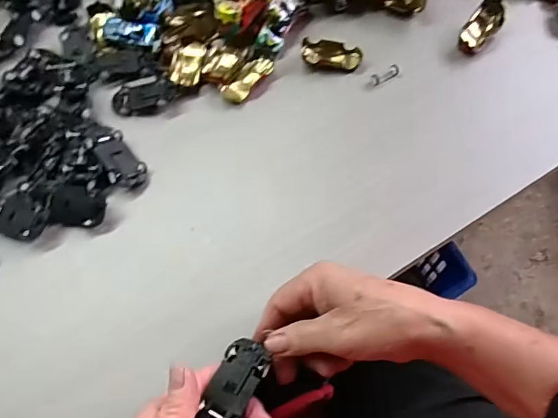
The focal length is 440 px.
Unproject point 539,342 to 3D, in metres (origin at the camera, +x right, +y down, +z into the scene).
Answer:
(0.162, 0.083, 0.253)

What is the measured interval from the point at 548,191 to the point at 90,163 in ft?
3.94

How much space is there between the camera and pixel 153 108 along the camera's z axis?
449 millimetres

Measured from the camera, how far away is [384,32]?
0.49m

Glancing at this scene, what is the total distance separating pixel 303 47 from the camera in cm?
46.4

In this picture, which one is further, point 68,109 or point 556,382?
point 68,109

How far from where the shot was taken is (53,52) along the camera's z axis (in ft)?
1.60

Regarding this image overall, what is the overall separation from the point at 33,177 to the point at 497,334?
0.40 metres

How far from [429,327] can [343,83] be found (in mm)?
291

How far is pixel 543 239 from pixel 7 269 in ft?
3.99

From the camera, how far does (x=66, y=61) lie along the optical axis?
0.47 m

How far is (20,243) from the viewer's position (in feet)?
1.29

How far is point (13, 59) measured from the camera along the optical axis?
47.7 cm

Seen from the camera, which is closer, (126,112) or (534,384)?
(534,384)

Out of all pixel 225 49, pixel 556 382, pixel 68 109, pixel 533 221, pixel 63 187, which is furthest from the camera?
pixel 533 221

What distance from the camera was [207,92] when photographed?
463 mm

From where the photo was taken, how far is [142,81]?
1.523 ft

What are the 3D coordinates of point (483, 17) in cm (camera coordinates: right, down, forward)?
(22.8, -21.2, 47.4)

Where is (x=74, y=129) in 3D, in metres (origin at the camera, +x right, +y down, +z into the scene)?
(-0.181, -0.070, 0.420)

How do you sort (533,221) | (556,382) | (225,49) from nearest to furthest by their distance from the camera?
1. (556,382)
2. (225,49)
3. (533,221)

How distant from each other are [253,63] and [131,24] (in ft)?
0.45

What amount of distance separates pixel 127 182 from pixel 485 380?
1.066 ft

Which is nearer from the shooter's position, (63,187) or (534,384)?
(534,384)
